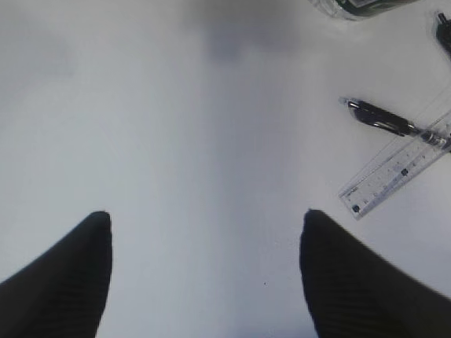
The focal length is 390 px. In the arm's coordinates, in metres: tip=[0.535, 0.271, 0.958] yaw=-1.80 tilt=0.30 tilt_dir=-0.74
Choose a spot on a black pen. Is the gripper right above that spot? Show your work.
Black pen: pixel (384, 115)
Where the gripper would land: (168, 152)
Offset right in the image: about 0.176 m
Offset up in the image: about 0.030 m
Image right, in the arm's axes = (cos(yaw), sin(yaw)) = (cos(-1.80), sin(-1.80)) = (-0.227, -0.974)
Image up, in the arm's axes = (-sin(yaw), cos(yaw)) = (0.974, -0.227)
Move = offset right * image right + offset up * image up = 0.176 * (-0.227, -0.974) + 0.030 * (0.974, -0.227) = (-0.011, -0.178) m
New position = tip + move = (0.535, 0.271) + (-0.011, -0.178) = (0.524, 0.093) m
Length of the move = sqrt((-0.011)^2 + (-0.178)^2) = 0.178 m
Lined up (within 0.02 m)? 0.178 >= 0.02, so no
